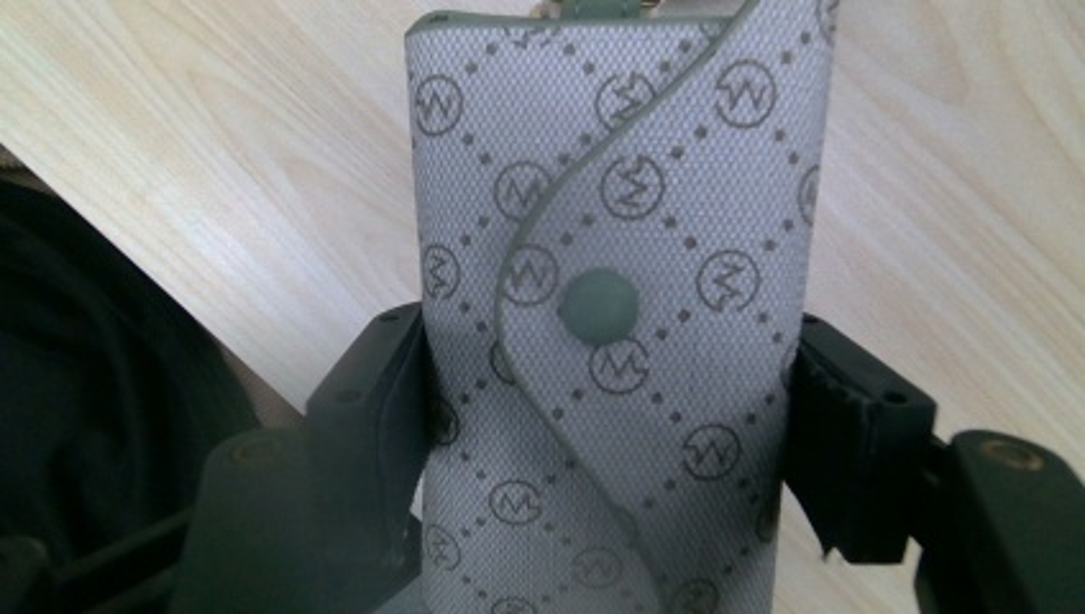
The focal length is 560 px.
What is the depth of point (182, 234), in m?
0.203
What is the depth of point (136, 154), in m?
0.197
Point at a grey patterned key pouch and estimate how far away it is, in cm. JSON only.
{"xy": [620, 129], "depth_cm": 6.9}
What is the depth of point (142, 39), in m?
0.187
